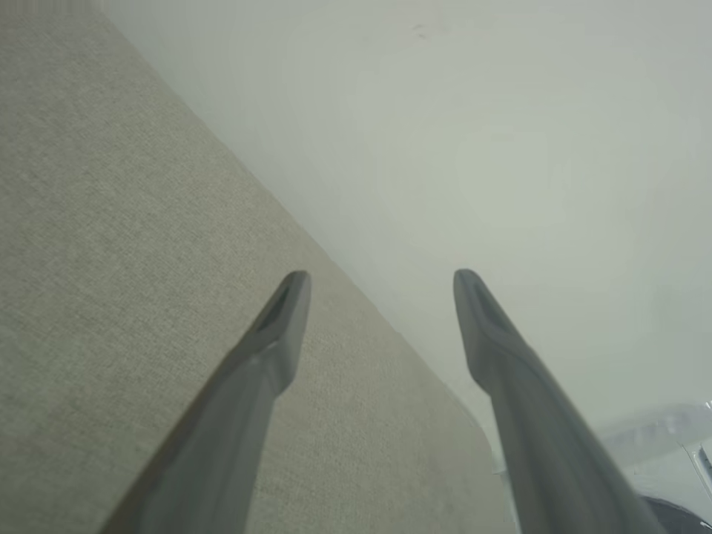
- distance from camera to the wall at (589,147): 55.7 cm
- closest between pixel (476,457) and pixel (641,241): pixel (476,457)
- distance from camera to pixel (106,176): 24.2 cm
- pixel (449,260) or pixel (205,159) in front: pixel (205,159)
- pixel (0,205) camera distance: 18.1 cm
